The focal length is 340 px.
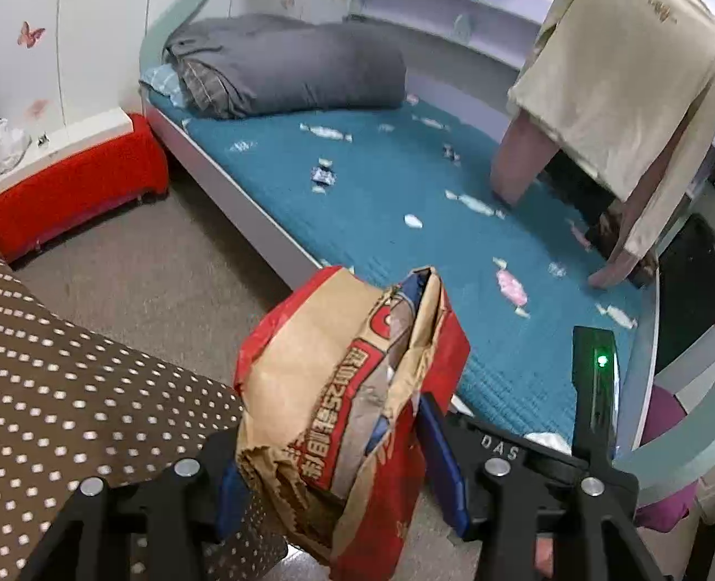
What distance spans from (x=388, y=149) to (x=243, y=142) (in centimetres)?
43.8

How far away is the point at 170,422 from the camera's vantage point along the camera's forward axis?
0.153 metres

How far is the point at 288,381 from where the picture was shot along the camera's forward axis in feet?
0.310

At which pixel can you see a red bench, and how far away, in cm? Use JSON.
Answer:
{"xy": [74, 191], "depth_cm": 88.1}

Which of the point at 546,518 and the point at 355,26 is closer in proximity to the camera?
the point at 546,518

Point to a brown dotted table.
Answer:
[25,411]

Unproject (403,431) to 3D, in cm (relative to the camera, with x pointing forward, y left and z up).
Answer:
(9.6, -1.4, -4.3)

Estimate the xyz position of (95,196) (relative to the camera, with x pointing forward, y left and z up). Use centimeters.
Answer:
(97.5, 99.7, 38.7)

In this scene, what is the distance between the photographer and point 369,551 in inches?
3.21

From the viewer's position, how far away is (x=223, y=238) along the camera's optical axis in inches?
45.95

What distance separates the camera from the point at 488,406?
46.6 centimetres

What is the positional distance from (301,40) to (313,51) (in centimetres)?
6.9

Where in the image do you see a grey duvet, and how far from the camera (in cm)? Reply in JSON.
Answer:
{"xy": [283, 70], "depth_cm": 91.7}

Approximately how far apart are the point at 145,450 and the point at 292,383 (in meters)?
0.098

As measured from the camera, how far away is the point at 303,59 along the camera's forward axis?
0.947 m

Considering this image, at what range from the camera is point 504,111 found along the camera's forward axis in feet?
4.208

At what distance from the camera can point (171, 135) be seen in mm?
985

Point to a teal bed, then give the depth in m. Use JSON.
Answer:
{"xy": [420, 213], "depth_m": 0.767}

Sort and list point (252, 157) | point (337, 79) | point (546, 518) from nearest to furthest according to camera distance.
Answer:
1. point (546, 518)
2. point (252, 157)
3. point (337, 79)

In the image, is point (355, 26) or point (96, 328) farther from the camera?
point (355, 26)

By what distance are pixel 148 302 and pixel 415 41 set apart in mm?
1703
